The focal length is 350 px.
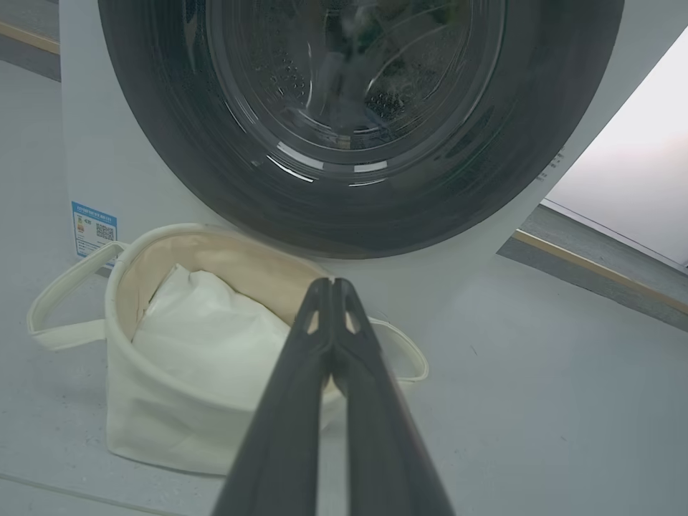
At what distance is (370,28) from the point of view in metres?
0.381

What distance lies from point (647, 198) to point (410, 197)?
166.5cm

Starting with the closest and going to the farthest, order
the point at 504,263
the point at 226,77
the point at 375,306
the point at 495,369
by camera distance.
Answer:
the point at 226,77
the point at 375,306
the point at 495,369
the point at 504,263

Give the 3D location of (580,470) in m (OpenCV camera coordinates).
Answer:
(0.475, 0.427, 0.700)

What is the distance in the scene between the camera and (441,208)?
43.1cm

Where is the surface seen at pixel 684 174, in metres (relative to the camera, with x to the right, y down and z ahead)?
(1.432, -0.350, 1.423)

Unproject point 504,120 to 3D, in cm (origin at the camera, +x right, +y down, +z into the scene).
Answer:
(17.1, -14.6, 36.9)

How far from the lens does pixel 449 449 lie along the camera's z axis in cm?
62.2

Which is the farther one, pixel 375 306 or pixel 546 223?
pixel 546 223

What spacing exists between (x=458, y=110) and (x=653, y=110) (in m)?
1.385

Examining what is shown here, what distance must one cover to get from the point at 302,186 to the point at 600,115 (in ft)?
1.154

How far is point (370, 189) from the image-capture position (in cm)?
45.3

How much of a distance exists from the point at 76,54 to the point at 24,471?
0.478 m

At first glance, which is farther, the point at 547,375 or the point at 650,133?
the point at 650,133

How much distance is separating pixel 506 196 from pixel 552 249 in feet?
3.725

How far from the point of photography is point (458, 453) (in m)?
0.625

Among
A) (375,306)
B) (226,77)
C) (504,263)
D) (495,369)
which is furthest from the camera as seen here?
(504,263)

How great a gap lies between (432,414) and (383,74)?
58.2 cm

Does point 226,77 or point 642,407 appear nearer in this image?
point 226,77

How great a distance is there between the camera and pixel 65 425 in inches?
17.04

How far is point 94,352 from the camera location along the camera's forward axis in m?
0.509

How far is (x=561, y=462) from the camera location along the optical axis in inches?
27.39

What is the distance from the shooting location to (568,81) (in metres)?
0.332
